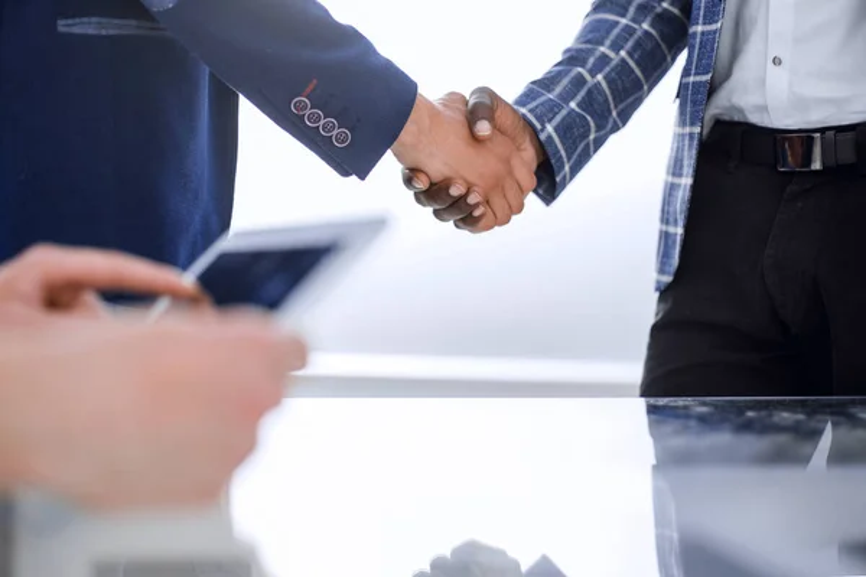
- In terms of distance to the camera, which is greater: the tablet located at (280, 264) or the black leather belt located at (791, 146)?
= black leather belt
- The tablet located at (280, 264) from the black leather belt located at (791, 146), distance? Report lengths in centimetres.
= 71.4
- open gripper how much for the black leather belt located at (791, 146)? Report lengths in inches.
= 1.4
